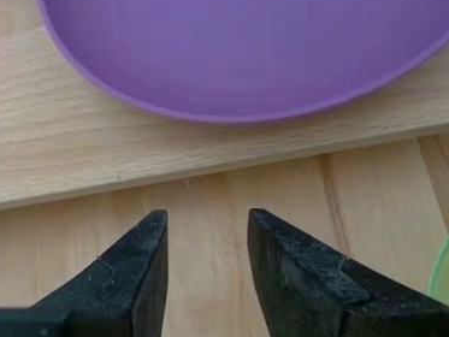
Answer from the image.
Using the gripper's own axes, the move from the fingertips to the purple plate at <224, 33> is 1 cm to the right, 5 cm up and 10 cm forward.
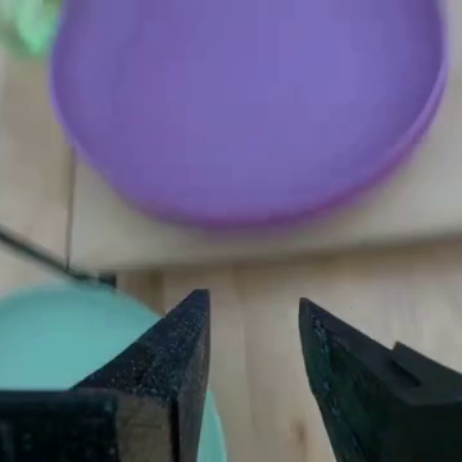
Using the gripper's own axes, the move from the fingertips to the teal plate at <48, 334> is 11 cm to the left, 9 cm down and 12 cm forward.
